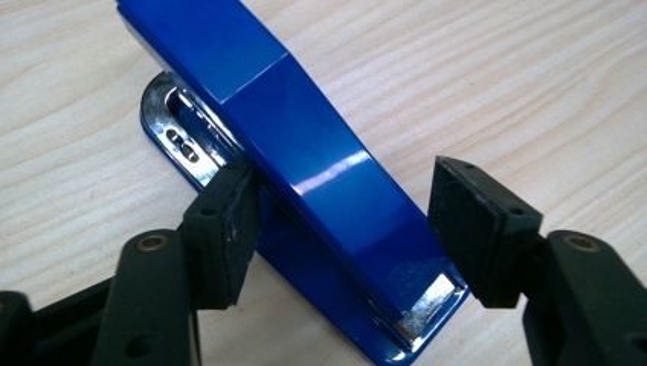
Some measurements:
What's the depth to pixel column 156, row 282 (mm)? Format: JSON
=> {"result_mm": 56}
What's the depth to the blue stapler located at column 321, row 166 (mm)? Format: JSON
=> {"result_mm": 80}
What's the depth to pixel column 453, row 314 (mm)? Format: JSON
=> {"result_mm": 124}
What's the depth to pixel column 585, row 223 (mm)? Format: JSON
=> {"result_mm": 139}
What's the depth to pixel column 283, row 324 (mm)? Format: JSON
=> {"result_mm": 117}
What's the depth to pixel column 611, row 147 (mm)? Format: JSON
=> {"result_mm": 149}
